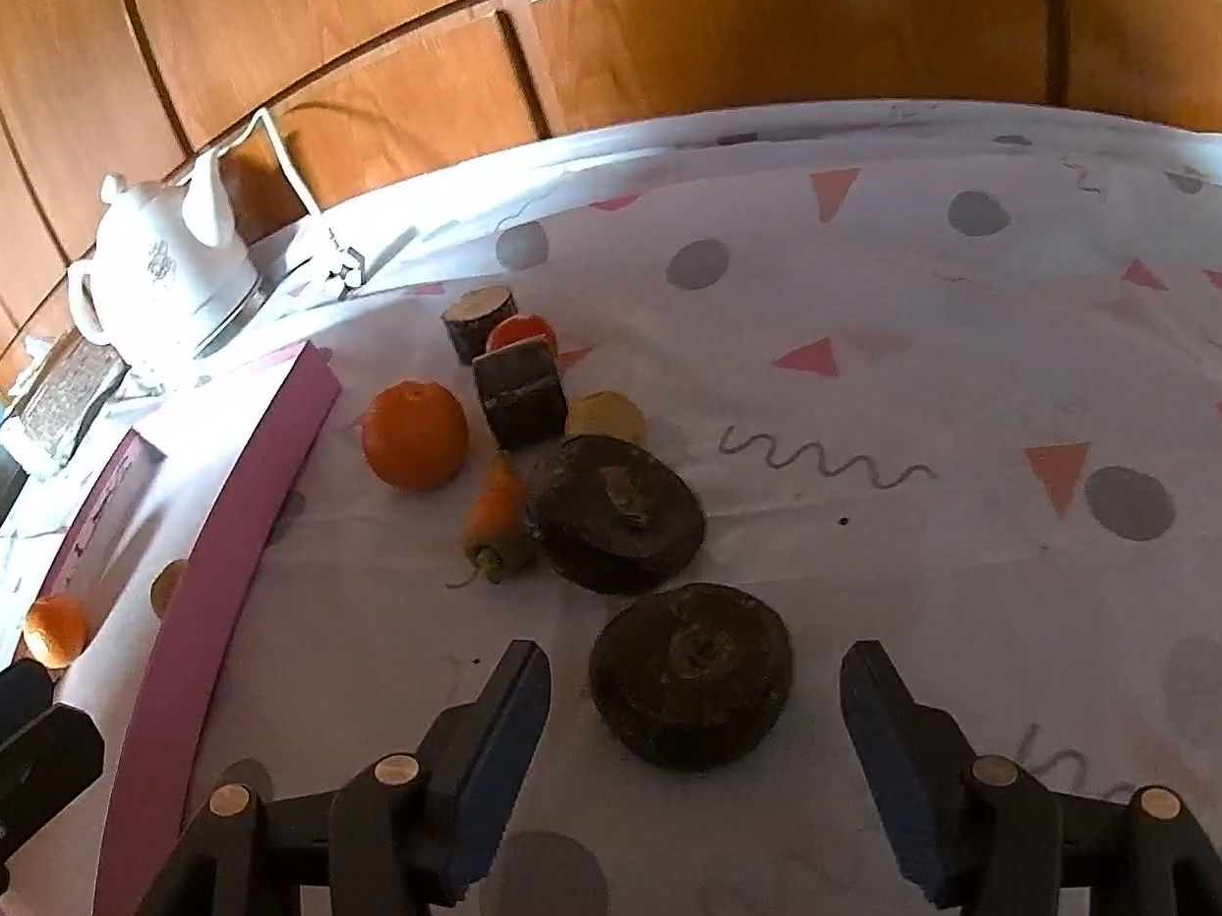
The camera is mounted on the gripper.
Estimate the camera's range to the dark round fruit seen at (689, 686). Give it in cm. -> 11.9 cm
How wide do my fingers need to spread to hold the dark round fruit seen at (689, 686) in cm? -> 4.4 cm
